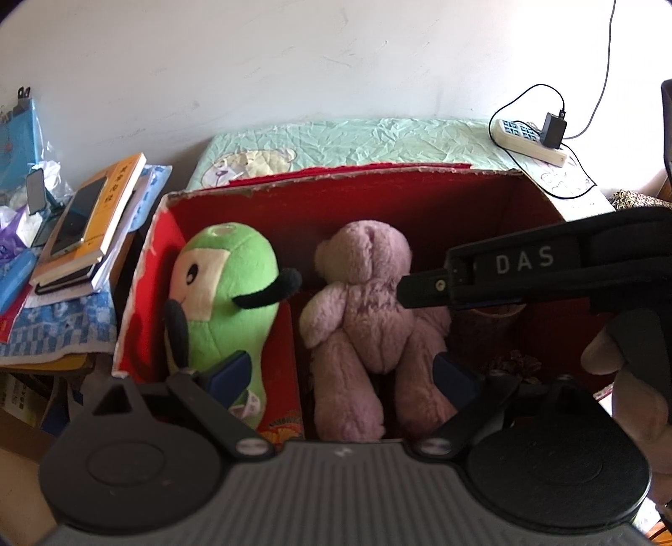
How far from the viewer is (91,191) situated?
376mm

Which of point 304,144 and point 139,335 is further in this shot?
point 304,144

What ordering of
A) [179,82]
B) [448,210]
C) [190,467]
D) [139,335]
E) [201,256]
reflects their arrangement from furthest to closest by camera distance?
[179,82], [448,210], [201,256], [139,335], [190,467]

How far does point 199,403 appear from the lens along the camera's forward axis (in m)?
0.075

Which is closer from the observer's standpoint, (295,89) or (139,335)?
(139,335)

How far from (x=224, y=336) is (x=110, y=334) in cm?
25.4

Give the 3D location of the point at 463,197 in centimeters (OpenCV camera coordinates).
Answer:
(9.7, -6.7, 23.9)

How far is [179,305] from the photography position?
0.452 ft

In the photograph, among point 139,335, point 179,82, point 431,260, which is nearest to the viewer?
point 139,335

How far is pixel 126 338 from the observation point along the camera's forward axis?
0.125m

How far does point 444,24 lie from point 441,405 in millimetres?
640

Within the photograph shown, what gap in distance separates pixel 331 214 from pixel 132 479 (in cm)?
21.3

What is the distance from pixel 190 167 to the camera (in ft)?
1.950

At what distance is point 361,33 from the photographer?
44.4 centimetres

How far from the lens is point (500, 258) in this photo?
0.091m

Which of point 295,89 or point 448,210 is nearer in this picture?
point 448,210

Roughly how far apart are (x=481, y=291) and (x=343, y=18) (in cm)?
57.2

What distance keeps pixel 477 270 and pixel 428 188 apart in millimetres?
148

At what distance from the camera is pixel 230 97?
19.70 inches

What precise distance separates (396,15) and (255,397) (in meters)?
0.624

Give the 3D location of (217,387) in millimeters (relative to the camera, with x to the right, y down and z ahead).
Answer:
(-47, 39, 103)

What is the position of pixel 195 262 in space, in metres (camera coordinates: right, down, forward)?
(-0.088, -0.010, 0.167)

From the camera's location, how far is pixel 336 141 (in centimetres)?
51.1
